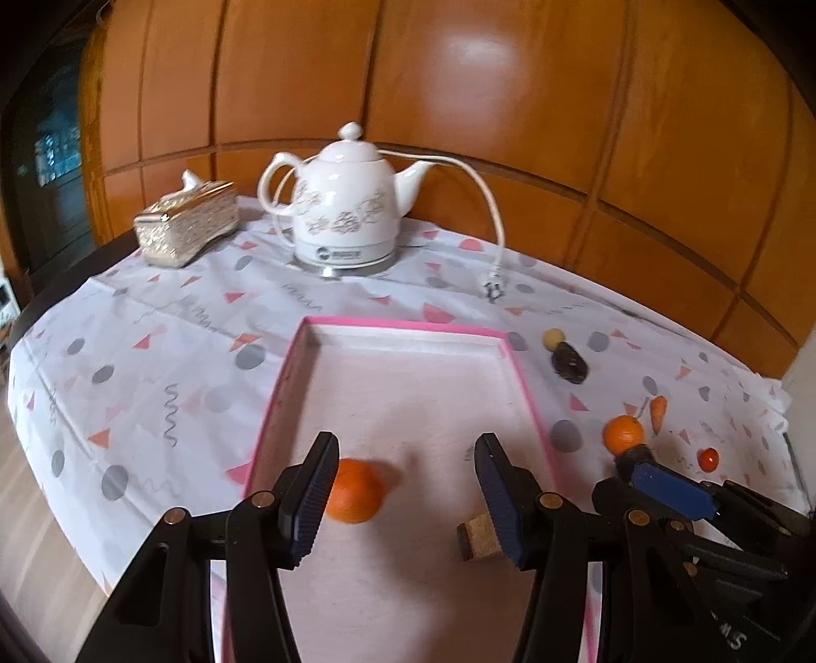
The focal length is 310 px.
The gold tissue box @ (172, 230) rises 10 centimetres from the table.
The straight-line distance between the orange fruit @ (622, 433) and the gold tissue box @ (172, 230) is 61 centimetres.
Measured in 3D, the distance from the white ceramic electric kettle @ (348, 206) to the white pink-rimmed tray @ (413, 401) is 24 centimetres.
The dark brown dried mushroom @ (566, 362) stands 2 centimetres high.
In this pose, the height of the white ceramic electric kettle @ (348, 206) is 16 centimetres.
